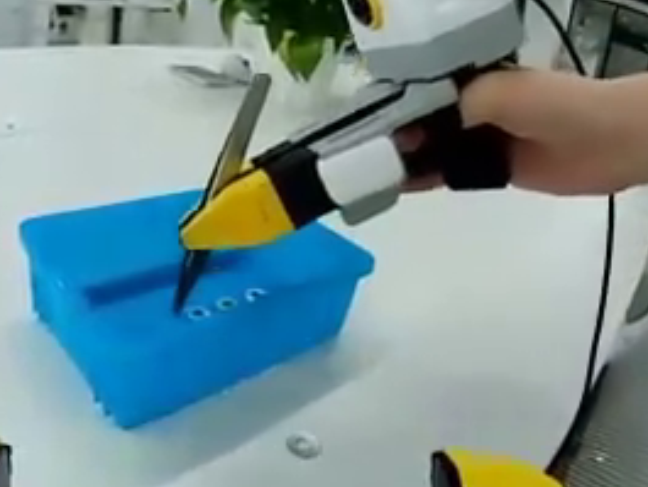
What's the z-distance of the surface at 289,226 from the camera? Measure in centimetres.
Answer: 21.5
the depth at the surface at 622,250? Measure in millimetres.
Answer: 586
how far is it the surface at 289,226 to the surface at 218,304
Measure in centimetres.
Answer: 11.2
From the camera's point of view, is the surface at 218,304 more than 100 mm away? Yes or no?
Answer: yes
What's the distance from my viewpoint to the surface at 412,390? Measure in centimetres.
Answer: 28.7
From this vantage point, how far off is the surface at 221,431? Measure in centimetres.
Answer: 22.8
